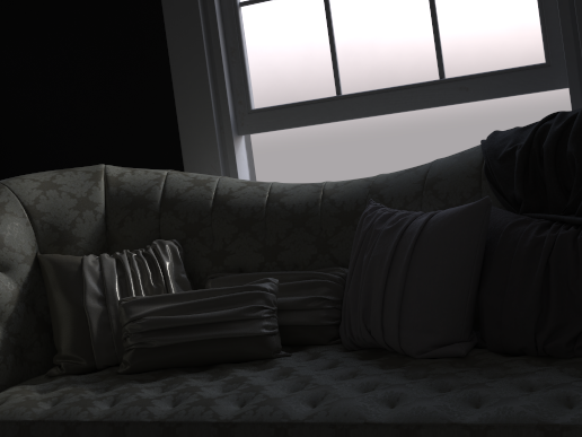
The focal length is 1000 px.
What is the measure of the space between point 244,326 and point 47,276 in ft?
2.63

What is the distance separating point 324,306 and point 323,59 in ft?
4.09

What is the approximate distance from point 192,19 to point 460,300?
1.89m

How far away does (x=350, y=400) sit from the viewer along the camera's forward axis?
2.56 meters

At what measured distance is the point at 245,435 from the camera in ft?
8.46

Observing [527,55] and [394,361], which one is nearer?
[394,361]

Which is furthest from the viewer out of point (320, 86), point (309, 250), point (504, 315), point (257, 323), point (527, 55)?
point (320, 86)

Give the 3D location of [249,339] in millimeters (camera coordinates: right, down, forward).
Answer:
(-129, 373, 3127)

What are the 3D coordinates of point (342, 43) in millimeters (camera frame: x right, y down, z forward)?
(208, -710, 4058)

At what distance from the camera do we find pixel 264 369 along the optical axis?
309 cm

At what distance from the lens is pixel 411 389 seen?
2.58m

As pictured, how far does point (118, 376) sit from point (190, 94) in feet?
4.91

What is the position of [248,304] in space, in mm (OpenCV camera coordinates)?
(-136, 272, 3201)

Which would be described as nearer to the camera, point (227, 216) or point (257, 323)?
point (257, 323)

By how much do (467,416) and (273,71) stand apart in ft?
7.07

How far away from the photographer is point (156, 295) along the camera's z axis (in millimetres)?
3268

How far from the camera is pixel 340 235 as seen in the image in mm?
3447

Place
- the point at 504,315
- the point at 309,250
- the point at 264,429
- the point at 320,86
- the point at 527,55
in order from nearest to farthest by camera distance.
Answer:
the point at 264,429, the point at 504,315, the point at 309,250, the point at 527,55, the point at 320,86

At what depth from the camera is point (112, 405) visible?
2.90 meters

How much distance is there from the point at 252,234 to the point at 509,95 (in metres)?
1.11

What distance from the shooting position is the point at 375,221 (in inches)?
125

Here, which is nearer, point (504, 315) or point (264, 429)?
point (264, 429)

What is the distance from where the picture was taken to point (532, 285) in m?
2.79
